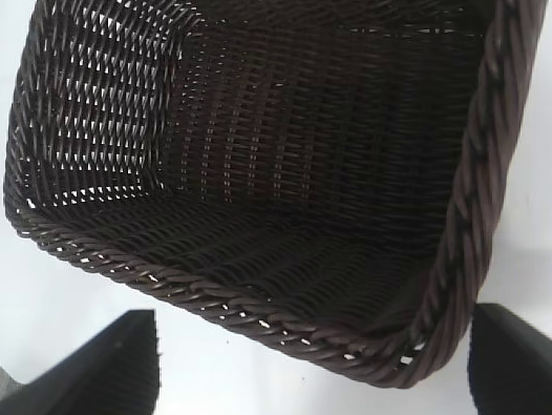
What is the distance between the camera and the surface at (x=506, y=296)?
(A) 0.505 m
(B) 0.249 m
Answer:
B
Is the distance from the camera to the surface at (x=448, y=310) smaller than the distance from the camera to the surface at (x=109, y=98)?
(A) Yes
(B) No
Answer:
A
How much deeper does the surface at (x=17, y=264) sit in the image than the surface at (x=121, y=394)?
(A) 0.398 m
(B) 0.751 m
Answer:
A
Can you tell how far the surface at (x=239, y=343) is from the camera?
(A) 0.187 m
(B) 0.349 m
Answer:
B
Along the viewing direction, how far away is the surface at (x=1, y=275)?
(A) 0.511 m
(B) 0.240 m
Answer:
A
